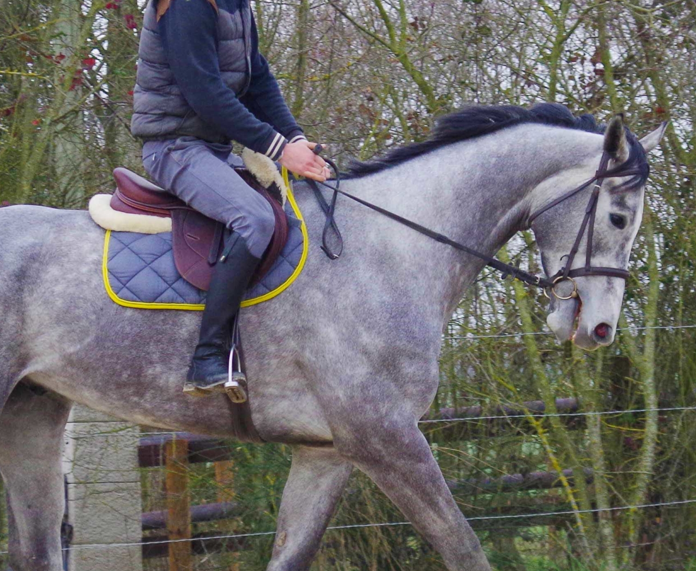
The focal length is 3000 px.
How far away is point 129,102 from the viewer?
17220 millimetres

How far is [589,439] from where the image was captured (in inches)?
656

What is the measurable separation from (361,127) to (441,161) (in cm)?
571

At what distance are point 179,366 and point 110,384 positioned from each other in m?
0.31

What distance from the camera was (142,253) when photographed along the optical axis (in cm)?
1110

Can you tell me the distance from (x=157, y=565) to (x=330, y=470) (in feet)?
19.0

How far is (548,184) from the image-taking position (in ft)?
36.7

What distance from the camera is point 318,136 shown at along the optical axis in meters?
17.1

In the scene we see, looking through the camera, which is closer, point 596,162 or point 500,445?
point 596,162

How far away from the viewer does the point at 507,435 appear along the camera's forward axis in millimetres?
16692

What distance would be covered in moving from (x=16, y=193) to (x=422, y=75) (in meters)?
2.39

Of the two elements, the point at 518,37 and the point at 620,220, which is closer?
the point at 620,220

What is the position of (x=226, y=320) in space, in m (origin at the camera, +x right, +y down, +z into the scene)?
(-0.43, 0.12, 10.62)

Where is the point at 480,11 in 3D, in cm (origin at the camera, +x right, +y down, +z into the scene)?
(74, -154, 1690)

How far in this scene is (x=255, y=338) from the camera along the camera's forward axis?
35.6ft

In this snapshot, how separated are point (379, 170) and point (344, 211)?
42cm

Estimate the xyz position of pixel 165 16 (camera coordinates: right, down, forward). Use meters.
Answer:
(-0.67, -0.99, 10.96)

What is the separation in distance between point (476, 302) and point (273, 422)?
5992mm

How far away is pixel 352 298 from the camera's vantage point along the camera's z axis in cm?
1081

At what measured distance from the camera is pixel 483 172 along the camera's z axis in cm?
1131

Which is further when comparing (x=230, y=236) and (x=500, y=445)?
(x=500, y=445)
